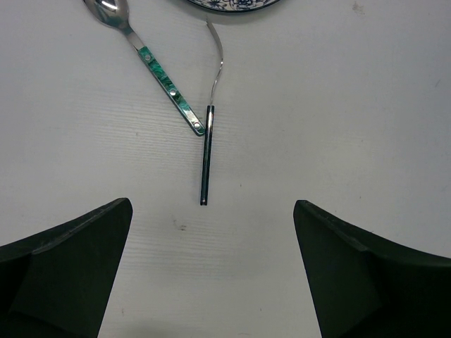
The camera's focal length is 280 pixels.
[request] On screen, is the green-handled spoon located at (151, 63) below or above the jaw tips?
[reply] Above
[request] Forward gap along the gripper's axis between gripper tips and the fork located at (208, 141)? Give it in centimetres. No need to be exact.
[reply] About 15 centimetres
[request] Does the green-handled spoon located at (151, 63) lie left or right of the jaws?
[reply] Left
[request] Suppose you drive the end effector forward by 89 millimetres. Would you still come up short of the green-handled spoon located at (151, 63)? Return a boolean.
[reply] True
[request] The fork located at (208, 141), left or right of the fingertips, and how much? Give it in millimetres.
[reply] 12 millimetres to the left
